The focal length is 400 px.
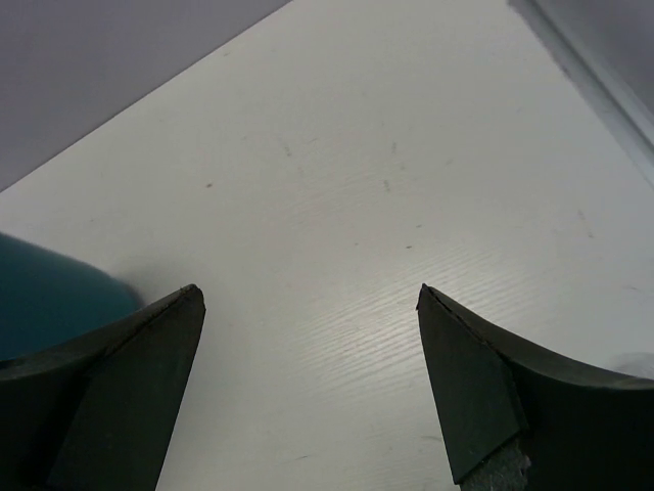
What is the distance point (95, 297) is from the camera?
0.395 m

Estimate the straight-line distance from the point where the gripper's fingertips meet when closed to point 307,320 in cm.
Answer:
24.5

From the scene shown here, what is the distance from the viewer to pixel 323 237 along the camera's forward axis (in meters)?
0.409

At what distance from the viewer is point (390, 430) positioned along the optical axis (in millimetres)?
328

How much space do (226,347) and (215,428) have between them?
0.257 ft

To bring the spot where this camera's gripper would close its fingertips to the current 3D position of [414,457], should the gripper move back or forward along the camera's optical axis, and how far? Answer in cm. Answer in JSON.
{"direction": "forward", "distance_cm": 16.6}

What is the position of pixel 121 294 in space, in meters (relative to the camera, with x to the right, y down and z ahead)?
(-0.225, 0.046, 0.434)

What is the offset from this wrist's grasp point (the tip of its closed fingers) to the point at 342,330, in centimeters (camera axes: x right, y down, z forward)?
(2.1, 5.7, 22.1)

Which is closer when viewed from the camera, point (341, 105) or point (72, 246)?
point (341, 105)

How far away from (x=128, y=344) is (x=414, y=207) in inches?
12.60

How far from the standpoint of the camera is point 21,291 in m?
0.326

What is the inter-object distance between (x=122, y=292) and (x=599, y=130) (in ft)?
1.612

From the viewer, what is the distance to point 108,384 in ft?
0.280

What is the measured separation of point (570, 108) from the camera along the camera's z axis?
1.141ft

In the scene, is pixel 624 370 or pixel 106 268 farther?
pixel 106 268

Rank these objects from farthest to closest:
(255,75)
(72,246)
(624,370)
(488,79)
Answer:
(72,246) → (255,75) → (488,79) → (624,370)

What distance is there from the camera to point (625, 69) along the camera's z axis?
0.341m

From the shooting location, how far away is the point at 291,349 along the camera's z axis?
1.267 ft

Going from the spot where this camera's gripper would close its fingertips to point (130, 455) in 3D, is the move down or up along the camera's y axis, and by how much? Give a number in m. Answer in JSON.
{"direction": "down", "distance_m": 0.032}

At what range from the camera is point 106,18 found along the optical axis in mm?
499

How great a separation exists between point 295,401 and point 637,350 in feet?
0.893

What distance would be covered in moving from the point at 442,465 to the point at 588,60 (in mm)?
372

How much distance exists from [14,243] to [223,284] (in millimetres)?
191

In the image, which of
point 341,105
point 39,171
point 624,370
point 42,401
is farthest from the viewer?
point 39,171

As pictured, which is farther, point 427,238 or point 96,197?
point 96,197

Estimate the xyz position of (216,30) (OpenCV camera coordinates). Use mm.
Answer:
(-153, -305, 546)

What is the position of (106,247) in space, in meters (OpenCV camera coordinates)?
(-0.300, -0.006, 0.540)
